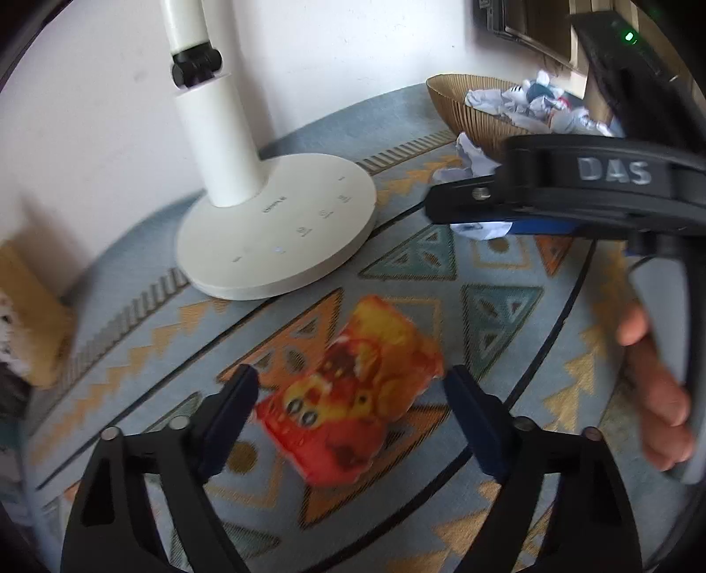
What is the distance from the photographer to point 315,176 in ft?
0.652

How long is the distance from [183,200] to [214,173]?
0.089 m

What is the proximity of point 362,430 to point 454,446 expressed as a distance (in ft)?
0.151

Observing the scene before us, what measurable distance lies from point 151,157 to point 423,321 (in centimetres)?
26.2

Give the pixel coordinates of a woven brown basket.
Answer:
(446,95)

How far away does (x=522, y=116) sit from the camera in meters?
0.150

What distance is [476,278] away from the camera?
0.152m

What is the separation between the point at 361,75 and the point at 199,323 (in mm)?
312

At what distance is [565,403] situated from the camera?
10.2 centimetres

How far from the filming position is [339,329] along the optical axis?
0.141m

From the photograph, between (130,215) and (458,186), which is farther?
(130,215)

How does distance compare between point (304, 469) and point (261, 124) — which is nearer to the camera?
point (304, 469)

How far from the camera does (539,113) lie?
19.0cm

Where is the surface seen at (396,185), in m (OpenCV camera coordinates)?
(0.039, -0.090, 0.211)

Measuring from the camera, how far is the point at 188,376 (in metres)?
0.131

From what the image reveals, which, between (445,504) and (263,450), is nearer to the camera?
(445,504)

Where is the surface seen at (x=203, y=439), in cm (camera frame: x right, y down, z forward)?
(-4.3, 4.2, 6.2)

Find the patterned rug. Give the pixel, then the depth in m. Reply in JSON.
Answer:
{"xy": [499, 309], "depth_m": 0.139}

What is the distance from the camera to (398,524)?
3.30 inches
